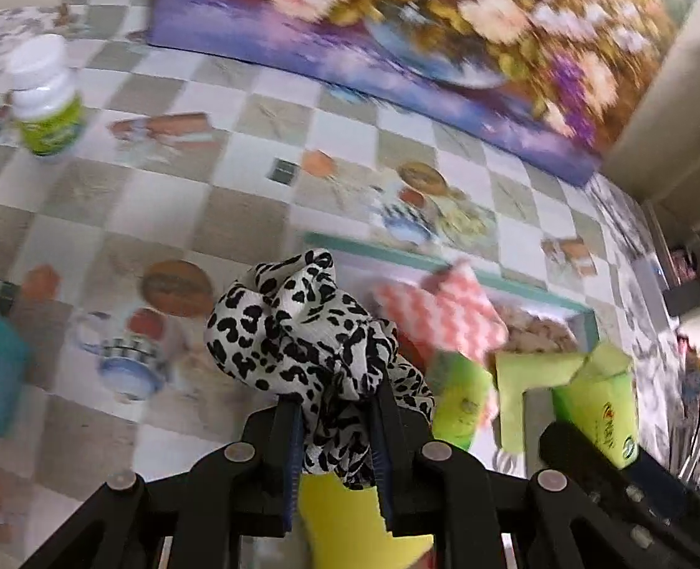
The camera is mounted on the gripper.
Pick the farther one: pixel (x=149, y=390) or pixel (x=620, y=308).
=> pixel (x=620, y=308)
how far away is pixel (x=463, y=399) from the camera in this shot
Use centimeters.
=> 21.9 cm
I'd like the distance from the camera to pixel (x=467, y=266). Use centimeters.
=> 27.2 cm
